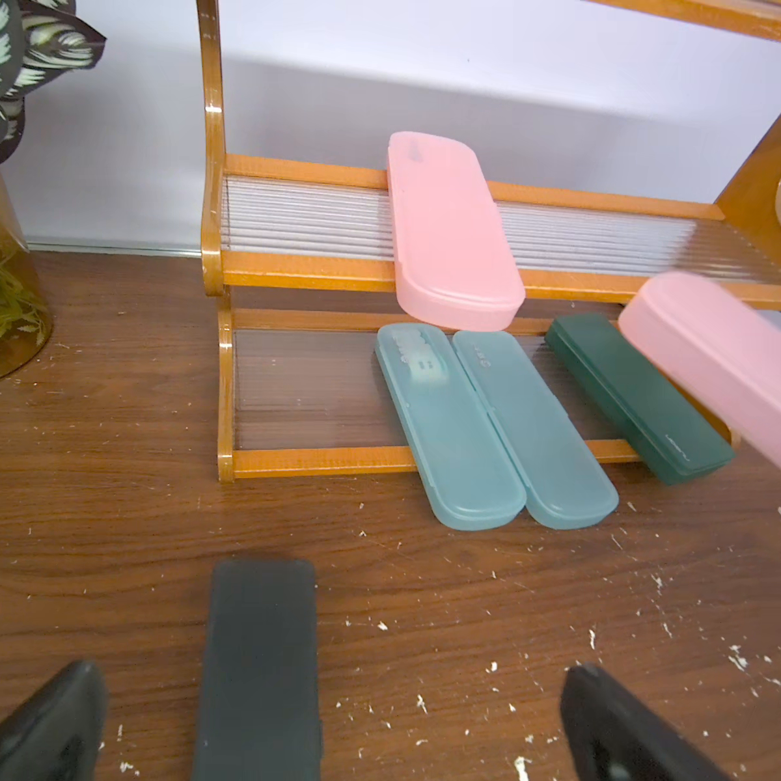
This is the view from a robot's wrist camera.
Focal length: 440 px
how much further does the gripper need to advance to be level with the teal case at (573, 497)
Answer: Approx. 22.2 centimeters
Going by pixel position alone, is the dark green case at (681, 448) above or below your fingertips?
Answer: Above
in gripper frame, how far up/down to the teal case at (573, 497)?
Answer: Down: 12.0 centimeters
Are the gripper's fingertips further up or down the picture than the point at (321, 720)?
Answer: Up
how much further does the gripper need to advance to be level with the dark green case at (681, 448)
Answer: Approx. 27.8 centimeters
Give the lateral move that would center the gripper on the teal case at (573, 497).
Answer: Right: 18.1 centimeters
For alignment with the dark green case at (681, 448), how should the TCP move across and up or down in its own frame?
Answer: Right: 30.2 centimeters, down: 11.0 centimeters
